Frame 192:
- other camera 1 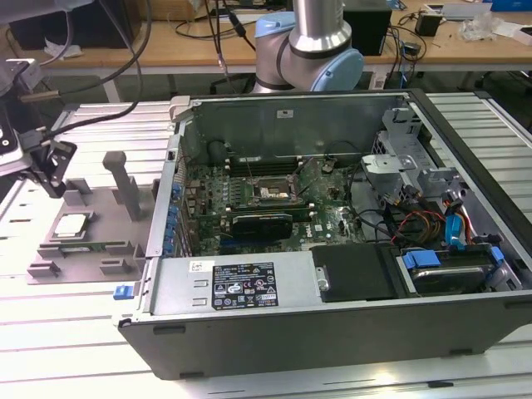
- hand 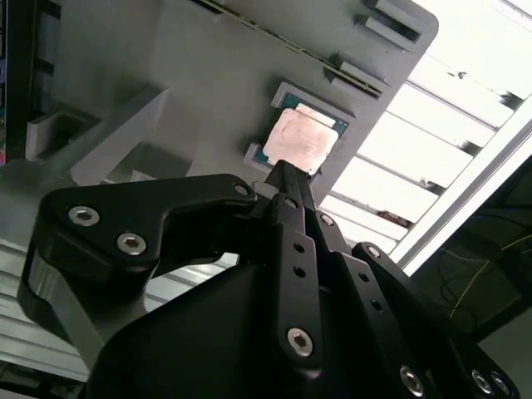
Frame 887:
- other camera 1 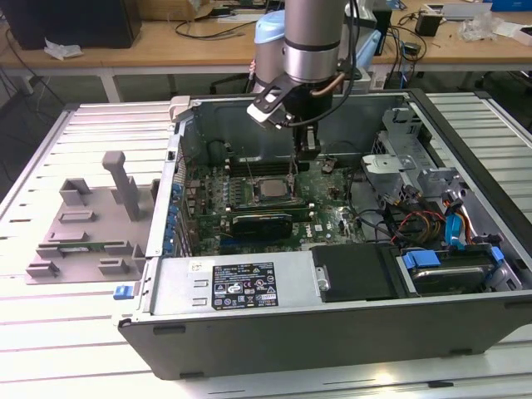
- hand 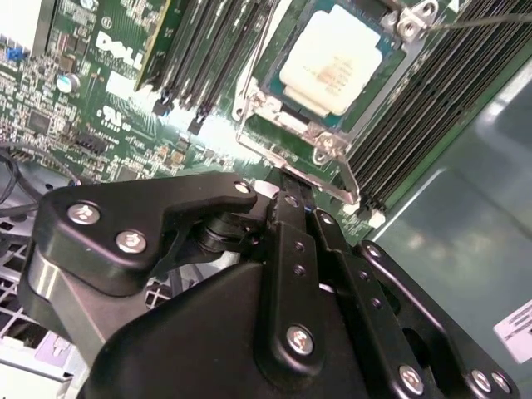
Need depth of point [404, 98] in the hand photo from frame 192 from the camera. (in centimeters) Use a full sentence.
From the lens, point [404, 98] in the hand photo from frame 192 is about 23.1 centimetres away.
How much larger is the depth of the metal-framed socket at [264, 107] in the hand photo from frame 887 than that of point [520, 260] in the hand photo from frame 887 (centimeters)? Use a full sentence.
The metal-framed socket at [264, 107] in the hand photo from frame 887 is more remote from the camera than point [520, 260] in the hand photo from frame 887 by 5.2 centimetres.
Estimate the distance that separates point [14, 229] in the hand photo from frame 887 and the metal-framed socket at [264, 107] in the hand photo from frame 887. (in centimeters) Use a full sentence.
The real-world distance between point [14, 229] in the hand photo from frame 887 and the metal-framed socket at [264, 107] in the hand photo from frame 887 is approximately 20.5 centimetres.
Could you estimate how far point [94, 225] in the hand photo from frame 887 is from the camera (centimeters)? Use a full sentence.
Along the camera's viewing axis, point [94, 225] in the hand photo from frame 887 is 7.1 centimetres out.
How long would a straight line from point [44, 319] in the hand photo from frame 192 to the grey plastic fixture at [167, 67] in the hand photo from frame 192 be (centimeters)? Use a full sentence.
From point [44, 319] in the hand photo from frame 192 to the grey plastic fixture at [167, 67] in the hand photo from frame 192 it is 18.3 centimetres.
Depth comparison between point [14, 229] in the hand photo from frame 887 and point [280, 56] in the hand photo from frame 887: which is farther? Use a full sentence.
When point [14, 229] in the hand photo from frame 887 and point [280, 56] in the hand photo from frame 887 are compared by camera distance, the farther is point [14, 229] in the hand photo from frame 887.
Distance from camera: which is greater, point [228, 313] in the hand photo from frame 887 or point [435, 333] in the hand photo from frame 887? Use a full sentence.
Seen from the camera, of point [228, 313] in the hand photo from frame 887 and point [435, 333] in the hand photo from frame 887 the further one is point [435, 333] in the hand photo from frame 887.
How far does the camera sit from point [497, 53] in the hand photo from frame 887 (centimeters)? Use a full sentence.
The range from the camera to point [497, 53] in the hand photo from frame 887 is 17.5 centimetres.
